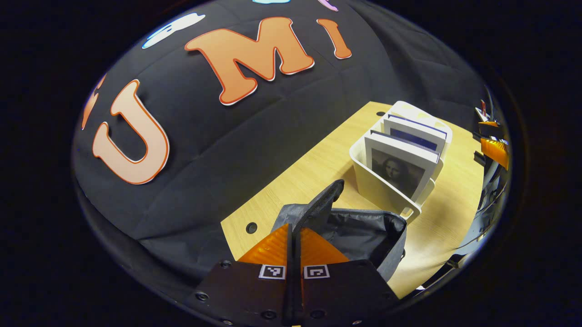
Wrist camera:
What distance is the spot at pixel column 348, row 159 from the camera at?
A. 106.4 cm
B. 56.1 cm
Answer:
B
Check which of the spot at pixel column 375, row 192 and the spot at pixel column 248, row 247 is farther from the camera.
A. the spot at pixel column 248, row 247
B. the spot at pixel column 375, row 192
Answer:
A
Is the spot at pixel column 165, row 156 farther from the camera than the spot at pixel column 310, row 108?
A. No
B. Yes
Answer:
A
What's the depth to the spot at pixel column 182, row 162?
A. 35.3 cm
B. 20.9 cm
Answer:
A
Is the spot at pixel column 288, row 106 at less than 25 cm from the camera?
A. No
B. Yes
Answer:
A
Roughly how far is the spot at pixel column 375, row 192 from the spot at pixel column 288, row 106 in the actual scene?
A. 368.2 cm
B. 179.3 cm
C. 42.5 cm
D. 87.3 cm
Answer:
C
